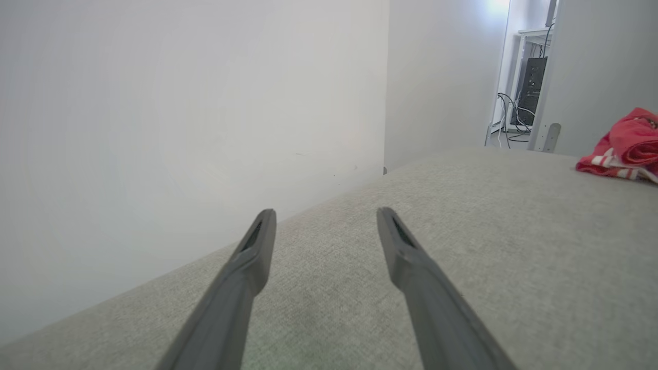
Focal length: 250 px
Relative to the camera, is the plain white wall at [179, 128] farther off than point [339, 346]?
Yes.
